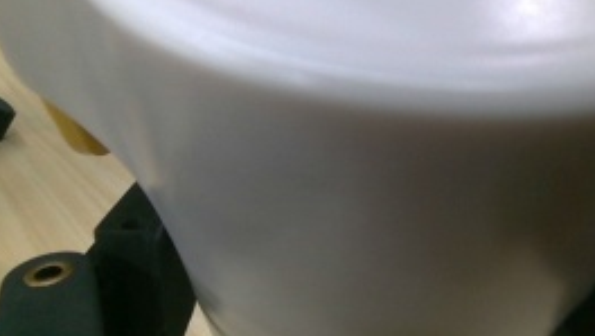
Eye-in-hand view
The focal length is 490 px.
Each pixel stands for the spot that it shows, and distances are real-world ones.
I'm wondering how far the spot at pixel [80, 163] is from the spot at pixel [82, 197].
0.9in

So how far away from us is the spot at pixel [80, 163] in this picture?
9.2in

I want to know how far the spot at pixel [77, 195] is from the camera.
8.7in

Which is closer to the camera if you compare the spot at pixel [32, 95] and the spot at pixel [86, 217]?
the spot at pixel [86, 217]

